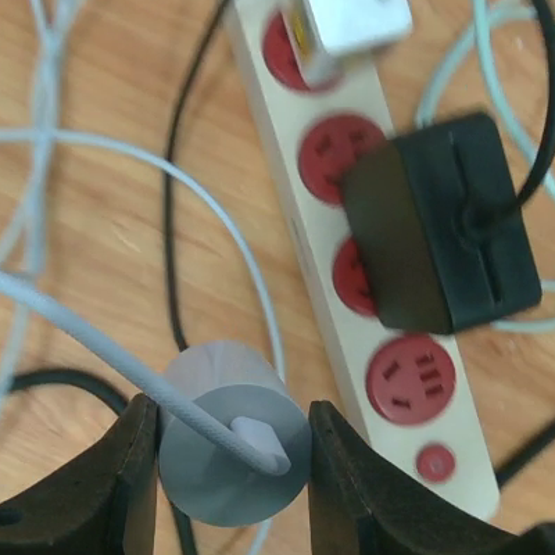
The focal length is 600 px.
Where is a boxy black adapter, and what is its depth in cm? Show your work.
Pixel: (448, 262)
Opposite edges: (411, 132), (467, 328)
Apparent size = √((467 - 411)² + (328 - 132)²) = 204 px
Actual size ≈ 5.7 cm
Distance from the camera = focal length · actual size / apparent size = 600 · 5.7 / 204 = 16.8 cm
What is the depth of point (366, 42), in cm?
19.4
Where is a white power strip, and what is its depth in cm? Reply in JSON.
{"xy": [400, 373], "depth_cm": 23.4}
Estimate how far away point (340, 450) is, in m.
0.109
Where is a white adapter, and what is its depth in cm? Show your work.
Pixel: (343, 27)
Opposite edges: (292, 40), (397, 40)
Apparent size = 397 - 292 = 105 px
Actual size ≈ 3.7 cm
Distance from the camera = focal length · actual size / apparent size = 600 · 3.7 / 105 = 21.1 cm
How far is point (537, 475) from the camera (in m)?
0.274
